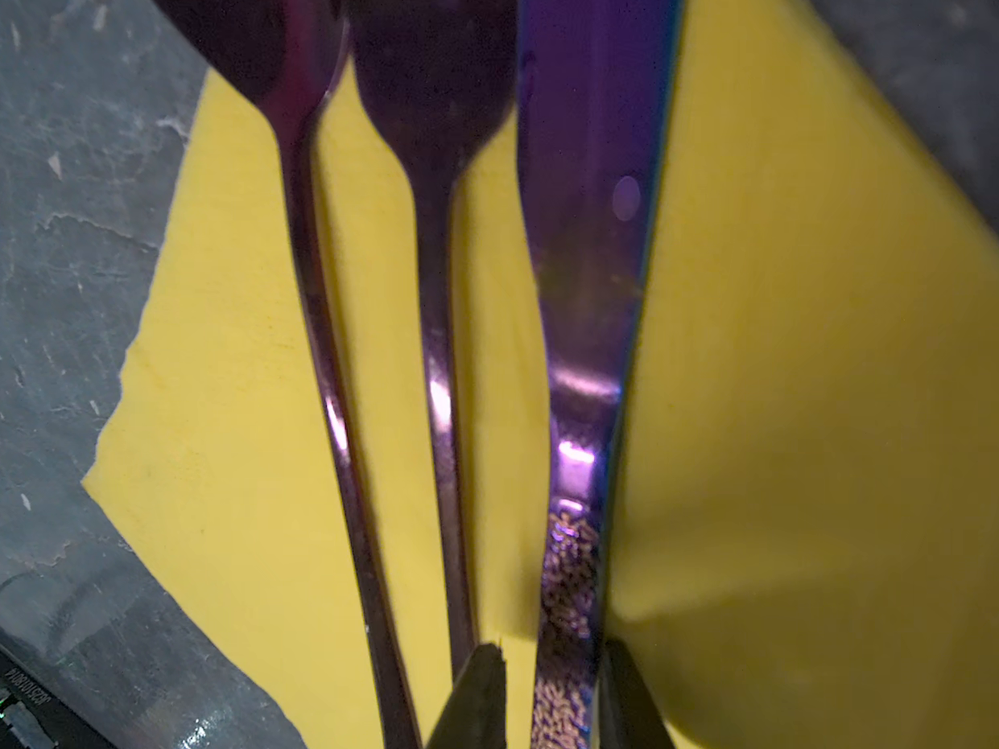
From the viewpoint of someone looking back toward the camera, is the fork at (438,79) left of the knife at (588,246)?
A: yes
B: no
B: no
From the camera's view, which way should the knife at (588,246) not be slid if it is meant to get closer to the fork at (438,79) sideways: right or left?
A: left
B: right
B: right
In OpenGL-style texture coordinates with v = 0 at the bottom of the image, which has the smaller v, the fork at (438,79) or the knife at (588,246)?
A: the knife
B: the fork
A: the knife
